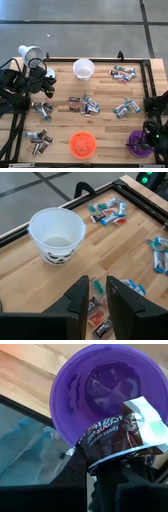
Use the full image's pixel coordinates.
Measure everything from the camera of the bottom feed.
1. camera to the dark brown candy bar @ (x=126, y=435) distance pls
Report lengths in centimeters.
7.8 centimeters
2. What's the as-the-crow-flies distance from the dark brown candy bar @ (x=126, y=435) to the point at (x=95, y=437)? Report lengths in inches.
0.7 inches
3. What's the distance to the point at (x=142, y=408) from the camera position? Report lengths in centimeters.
8.4 centimeters
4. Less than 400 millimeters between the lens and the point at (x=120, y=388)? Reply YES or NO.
YES
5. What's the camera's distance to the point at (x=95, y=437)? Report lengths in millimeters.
89 millimeters
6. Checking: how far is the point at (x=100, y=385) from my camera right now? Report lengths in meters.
0.261 meters
